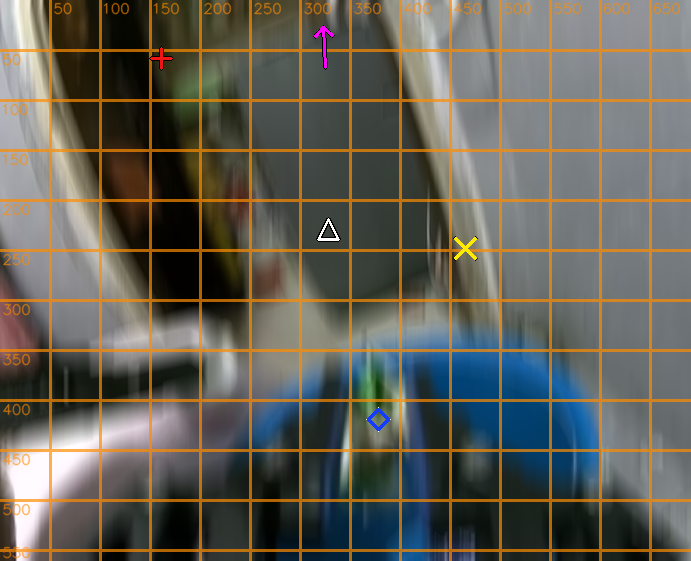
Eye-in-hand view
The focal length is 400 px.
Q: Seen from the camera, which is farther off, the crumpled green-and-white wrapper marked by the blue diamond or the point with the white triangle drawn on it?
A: It's the point with the white triangle drawn on it.
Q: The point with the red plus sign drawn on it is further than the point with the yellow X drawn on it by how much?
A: 76.7cm farther.
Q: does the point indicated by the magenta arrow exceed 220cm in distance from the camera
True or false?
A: false
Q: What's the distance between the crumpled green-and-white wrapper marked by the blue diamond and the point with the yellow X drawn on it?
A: Somewhere around 76.2cm.
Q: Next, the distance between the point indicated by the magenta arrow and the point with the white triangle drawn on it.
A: Approximately 57.8cm.
